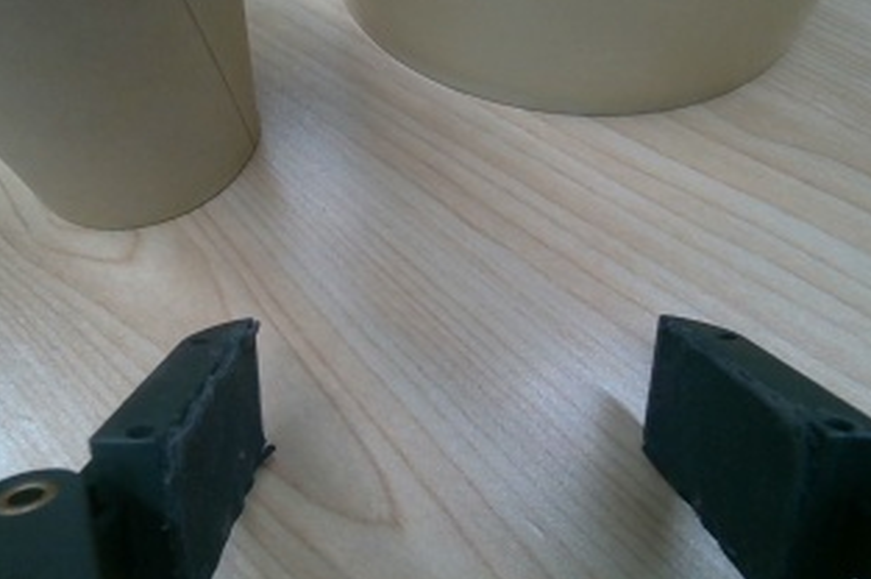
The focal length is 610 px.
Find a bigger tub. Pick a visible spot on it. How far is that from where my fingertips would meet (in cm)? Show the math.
Where the fingertips would meet: at (450, 349), depth ~ 11.2 cm
Bigger tub: at (591, 34), depth ~ 12.7 cm
Ahead = object depth - fingertip depth = 12.7 - 11.2 = 1.5 cm
Right of the fingertips ~ 3.1 cm
Down from the fingertips ~ -6.6 cm
Straight-line distance = sqrt(ahead**2 + right**2 + down**2) = sqrt(1.5**2 + 3.1**2 + (-6.6)**2) = 7.4 cm
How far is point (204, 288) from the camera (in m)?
0.121
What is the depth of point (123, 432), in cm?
6.1
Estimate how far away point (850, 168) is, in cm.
13.6
